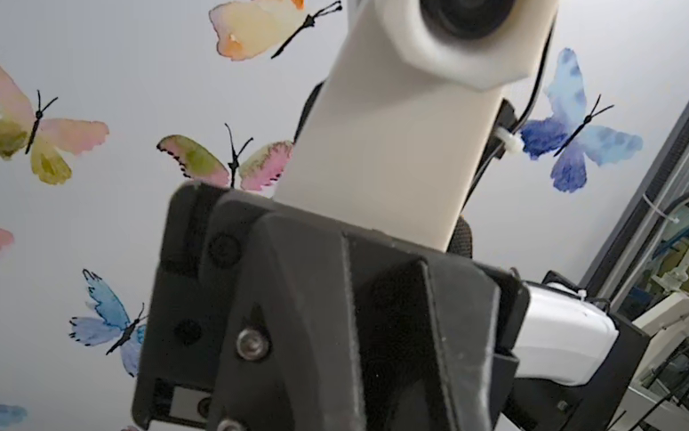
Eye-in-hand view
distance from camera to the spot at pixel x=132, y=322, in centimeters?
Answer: 70 centimeters
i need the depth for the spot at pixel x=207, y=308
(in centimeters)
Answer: 14 centimeters
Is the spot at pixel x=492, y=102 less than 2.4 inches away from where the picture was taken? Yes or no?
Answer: no
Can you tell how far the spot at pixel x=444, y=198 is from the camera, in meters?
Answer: 0.14 meters
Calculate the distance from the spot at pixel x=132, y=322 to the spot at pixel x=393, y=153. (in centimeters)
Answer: 63 centimeters
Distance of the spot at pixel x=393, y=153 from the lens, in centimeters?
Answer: 14 centimeters
